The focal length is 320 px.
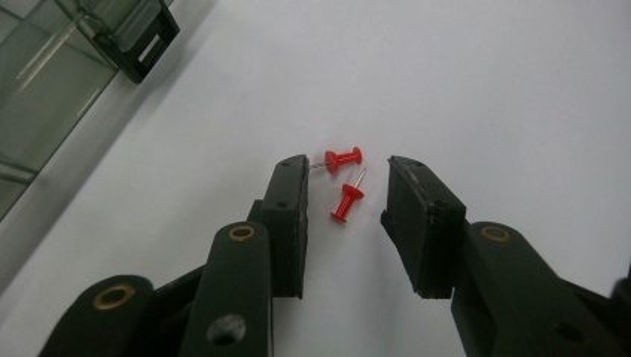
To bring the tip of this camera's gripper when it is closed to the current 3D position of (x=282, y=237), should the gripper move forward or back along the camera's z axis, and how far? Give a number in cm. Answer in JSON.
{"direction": "back", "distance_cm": 4.0}

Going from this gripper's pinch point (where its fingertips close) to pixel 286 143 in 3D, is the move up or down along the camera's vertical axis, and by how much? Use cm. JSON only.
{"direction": "up", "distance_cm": 2.0}

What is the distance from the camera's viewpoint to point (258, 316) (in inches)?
1.95

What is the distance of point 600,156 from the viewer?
146 mm

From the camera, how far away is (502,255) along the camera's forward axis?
64 mm

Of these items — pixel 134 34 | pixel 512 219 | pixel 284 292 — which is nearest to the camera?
pixel 284 292

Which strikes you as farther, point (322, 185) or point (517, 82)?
point (517, 82)

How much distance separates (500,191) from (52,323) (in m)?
0.171

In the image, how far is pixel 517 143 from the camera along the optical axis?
0.141 metres

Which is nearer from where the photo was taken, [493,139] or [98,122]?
[98,122]

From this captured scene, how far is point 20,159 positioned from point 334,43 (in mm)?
120

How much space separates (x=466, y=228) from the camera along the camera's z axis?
7.3cm

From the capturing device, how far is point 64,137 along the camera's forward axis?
0.112m

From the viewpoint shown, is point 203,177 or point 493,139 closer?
point 203,177

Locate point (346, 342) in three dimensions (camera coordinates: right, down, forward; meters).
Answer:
(0.011, 0.059, 0.115)

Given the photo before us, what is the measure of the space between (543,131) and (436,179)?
94mm

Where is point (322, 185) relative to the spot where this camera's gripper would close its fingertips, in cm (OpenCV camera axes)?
(-0.8, -0.4, 1.2)

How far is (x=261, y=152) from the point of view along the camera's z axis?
124 millimetres

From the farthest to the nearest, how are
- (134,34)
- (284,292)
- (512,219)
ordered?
(512,219) → (134,34) → (284,292)

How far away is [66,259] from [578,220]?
0.200 metres

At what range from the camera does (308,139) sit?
0.127 metres

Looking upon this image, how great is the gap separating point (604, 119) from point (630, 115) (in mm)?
14

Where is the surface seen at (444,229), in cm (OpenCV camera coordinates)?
(3.0, 1.2, 7.4)

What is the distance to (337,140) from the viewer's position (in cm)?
12.9

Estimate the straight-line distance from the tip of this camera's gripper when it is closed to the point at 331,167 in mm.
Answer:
16

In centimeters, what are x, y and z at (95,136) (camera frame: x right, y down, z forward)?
(-7.9, -1.5, 11.6)

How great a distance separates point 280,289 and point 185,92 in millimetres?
88
